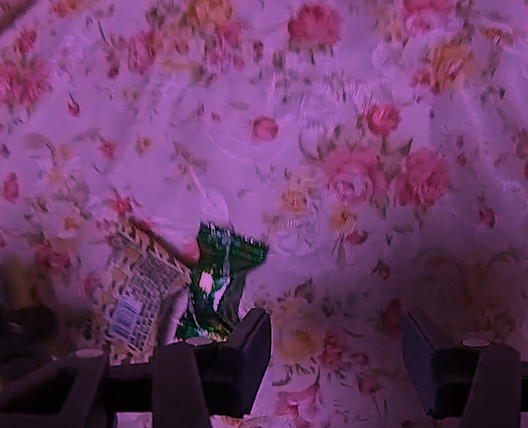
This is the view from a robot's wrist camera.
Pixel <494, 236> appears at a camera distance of 7.8 inches.
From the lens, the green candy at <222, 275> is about 9.1 inches away.
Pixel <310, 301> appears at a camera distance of 8.9 inches.
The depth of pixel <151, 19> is 9.8 inches.
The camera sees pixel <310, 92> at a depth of 9.0 inches.
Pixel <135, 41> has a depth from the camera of 9.9 inches.
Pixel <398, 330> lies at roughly 8.4 inches from the camera.
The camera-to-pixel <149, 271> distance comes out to 9.1 inches.
